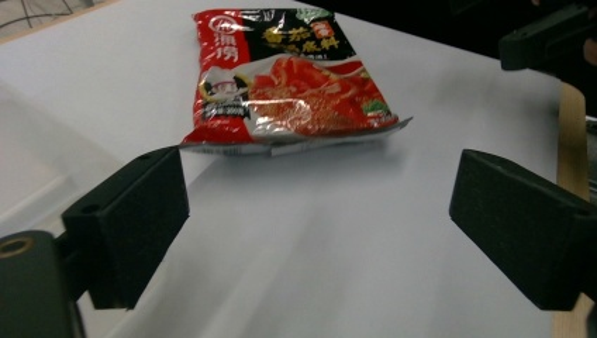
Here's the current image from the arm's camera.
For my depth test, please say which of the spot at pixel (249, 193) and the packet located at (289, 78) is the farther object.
The packet located at (289, 78)
